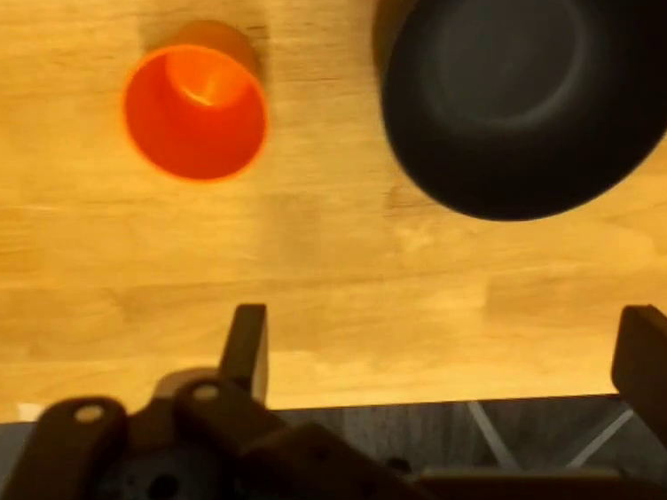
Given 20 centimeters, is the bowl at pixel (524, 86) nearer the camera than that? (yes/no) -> no
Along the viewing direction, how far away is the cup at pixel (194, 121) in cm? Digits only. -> 40.5
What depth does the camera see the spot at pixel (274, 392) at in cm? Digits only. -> 58.0
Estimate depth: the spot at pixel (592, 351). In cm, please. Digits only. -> 56.6
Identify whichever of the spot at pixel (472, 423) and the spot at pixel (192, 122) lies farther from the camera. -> spot at pixel (472, 423)
